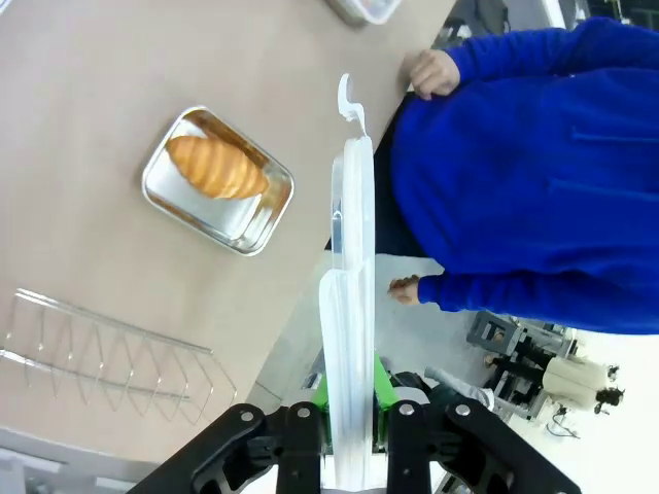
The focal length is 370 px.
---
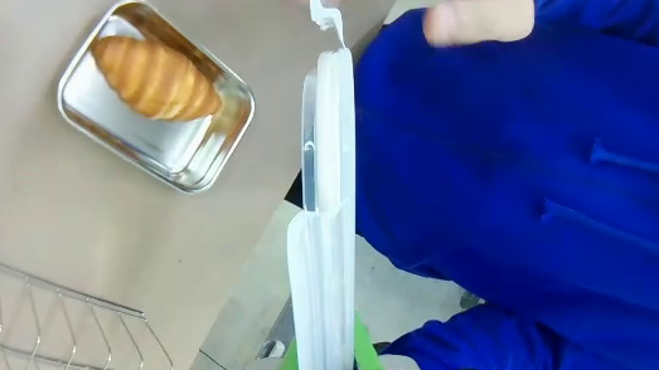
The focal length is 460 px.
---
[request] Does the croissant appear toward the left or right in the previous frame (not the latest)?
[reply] left
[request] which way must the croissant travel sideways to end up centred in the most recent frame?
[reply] right
